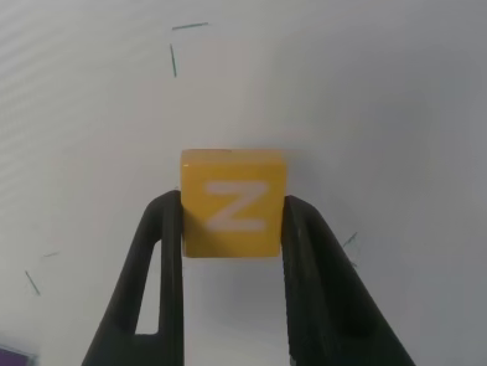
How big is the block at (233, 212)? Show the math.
Actual size ~ 3.3 cm
Opposite edges: (233, 150), (233, 257)
Size in the image = 257 - 150 = 107 px
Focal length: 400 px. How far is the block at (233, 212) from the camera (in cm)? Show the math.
Distance from the camera = focal length * actual size / size in the image = 400 * 3.3 / 107 = 12.3 cm
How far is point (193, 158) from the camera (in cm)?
11.9
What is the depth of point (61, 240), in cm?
17.9
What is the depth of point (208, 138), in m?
0.160
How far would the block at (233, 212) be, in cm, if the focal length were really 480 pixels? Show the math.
Distance from the camera = focal length * actual size / size in the image = 480 * 3.3 / 107 = 14.8 cm
